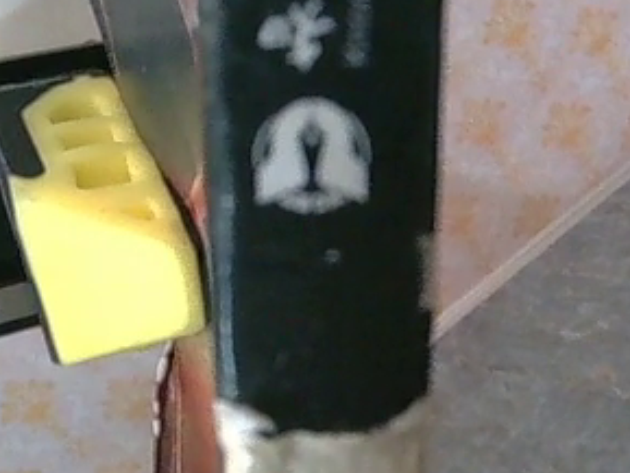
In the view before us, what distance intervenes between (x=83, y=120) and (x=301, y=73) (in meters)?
0.126

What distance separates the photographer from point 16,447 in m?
0.796

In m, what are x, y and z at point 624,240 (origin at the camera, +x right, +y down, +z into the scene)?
(0.260, 0.004, 0.709)

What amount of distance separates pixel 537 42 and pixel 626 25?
0.320 feet

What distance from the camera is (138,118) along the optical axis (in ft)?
0.506

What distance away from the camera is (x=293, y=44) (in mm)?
41

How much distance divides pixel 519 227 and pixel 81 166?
0.764 metres

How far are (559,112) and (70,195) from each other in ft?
2.516

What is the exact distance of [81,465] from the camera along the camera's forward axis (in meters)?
0.819

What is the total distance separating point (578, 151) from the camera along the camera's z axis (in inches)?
33.97

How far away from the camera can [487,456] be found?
0.615m

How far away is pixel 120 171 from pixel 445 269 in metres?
0.734

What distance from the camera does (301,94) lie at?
41 millimetres

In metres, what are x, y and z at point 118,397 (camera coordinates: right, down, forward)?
(-0.187, 0.154, 0.808)

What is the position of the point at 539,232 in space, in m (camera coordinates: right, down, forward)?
(0.232, -0.004, 0.878)

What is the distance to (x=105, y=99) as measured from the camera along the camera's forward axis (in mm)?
165

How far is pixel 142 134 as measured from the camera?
0.153 m
